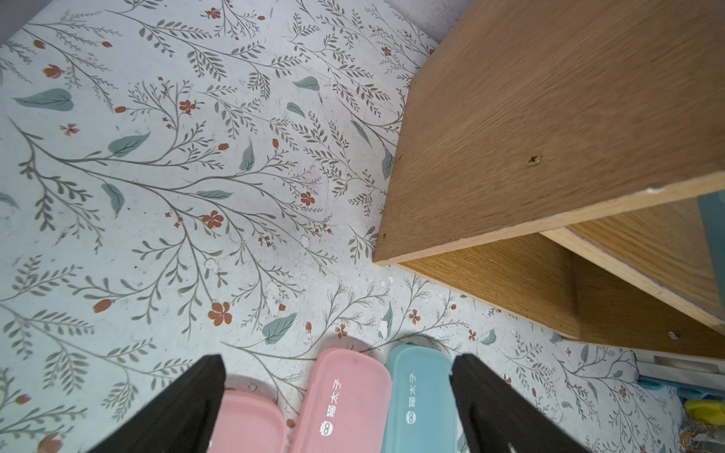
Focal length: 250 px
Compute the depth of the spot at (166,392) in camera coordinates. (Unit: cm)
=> around 7.3 cm
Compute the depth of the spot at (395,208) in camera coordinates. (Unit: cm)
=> around 26.5 cm
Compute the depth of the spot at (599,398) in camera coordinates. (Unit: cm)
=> around 34.5 cm
